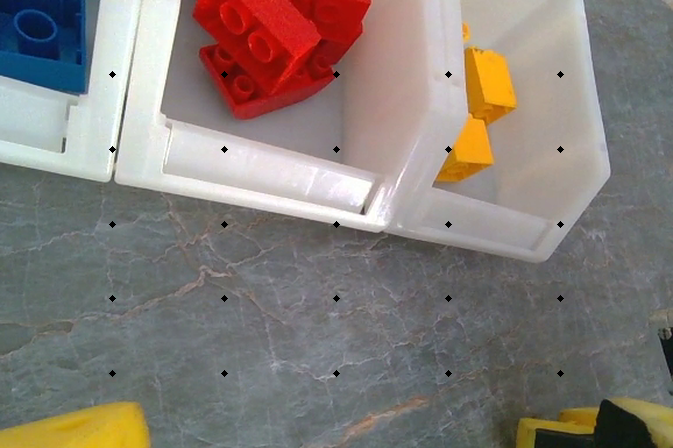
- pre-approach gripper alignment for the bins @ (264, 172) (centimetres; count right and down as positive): [-4.3, -2.0]
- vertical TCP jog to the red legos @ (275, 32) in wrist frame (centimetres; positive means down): -7.3
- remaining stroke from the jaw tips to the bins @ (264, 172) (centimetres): 11.5
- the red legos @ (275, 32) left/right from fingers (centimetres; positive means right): -3.9
